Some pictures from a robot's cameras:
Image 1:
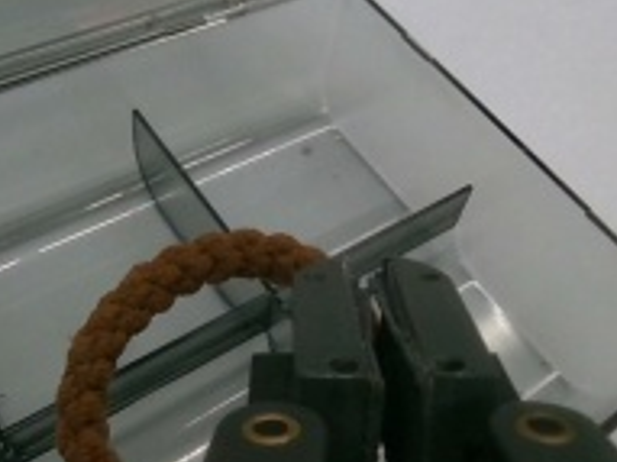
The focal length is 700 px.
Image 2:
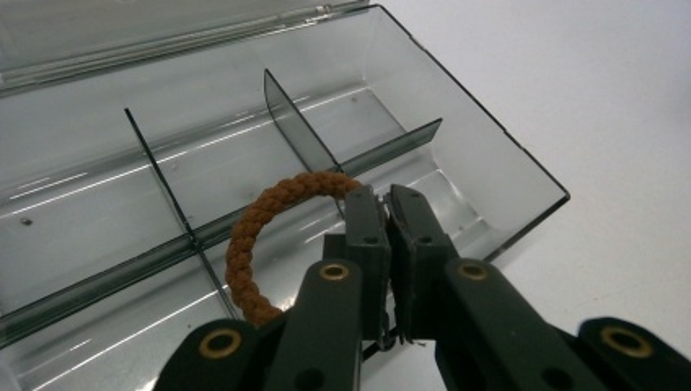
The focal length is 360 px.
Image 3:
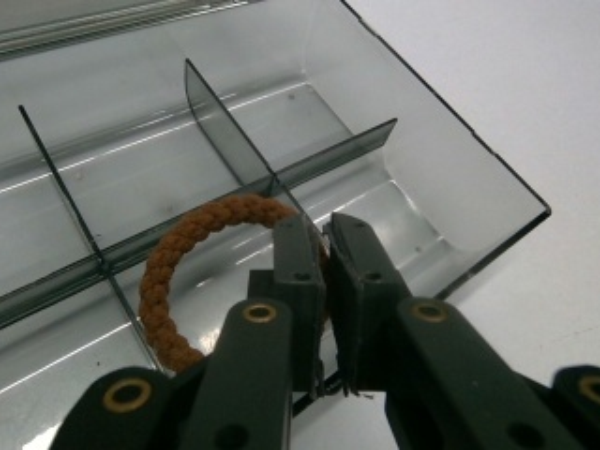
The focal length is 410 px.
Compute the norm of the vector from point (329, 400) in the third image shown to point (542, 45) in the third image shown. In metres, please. 0.263 meters
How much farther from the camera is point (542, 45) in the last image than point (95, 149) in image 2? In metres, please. 0.124 meters
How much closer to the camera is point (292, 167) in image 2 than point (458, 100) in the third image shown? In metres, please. 0.057 meters
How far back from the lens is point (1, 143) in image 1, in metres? 0.158 meters
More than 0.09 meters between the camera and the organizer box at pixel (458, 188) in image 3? yes
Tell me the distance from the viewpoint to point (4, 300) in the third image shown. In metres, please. 0.097 meters
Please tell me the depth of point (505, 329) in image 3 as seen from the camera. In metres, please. 0.159 meters
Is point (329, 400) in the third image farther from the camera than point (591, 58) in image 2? no
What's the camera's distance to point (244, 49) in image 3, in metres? 0.194 meters
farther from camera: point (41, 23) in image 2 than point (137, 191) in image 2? yes
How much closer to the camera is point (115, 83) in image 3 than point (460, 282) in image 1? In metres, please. 0.024 meters
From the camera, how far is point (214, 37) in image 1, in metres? 0.176 meters
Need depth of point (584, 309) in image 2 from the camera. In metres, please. 0.159 meters
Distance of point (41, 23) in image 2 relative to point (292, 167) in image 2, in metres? 0.149 meters
